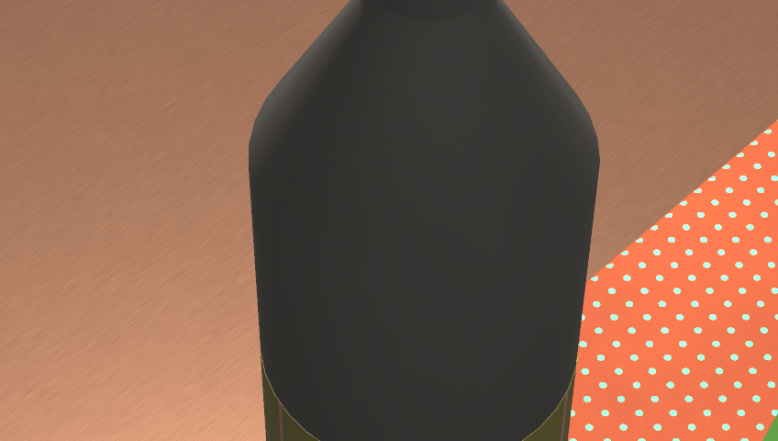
**Question:** Estimate how far from the lens the spot at (335, 39) is. Report lengths in inches. Answer in a sentence.
**Answer:** The z-distance from the camera to the spot at (335, 39) is 21.2 inches.

**Question:** Camera-to-spot at (276, 175) range, in inches? Answer in a sentence.
**Answer:** The camera's distance to the spot at (276, 175) comes out to 21.9 inches.

**Question:** Order the spot at (264, 393) and the spot at (724, 246) by distance to the camera: which is closest? Answer in a sentence.
**Answer:** Comparing the spot at (264, 393) with the spot at (724, 246), the nearer to the camera is the spot at (264, 393).

**Question:** From the spot at (267, 403), how far is the spot at (276, 175), in inches? Answer in a sentence.
**Answer:** In the real scene, the spot at (267, 403) and the spot at (276, 175) are separated by 4.0 inches, point to point.

**Question:** Which object has the greater depth, the spot at (267, 403) or the spot at (450, 1)? Answer in a sentence.
**Answer:** Comparing the spot at (267, 403) with the spot at (450, 1), the object at greater depth is the spot at (267, 403).

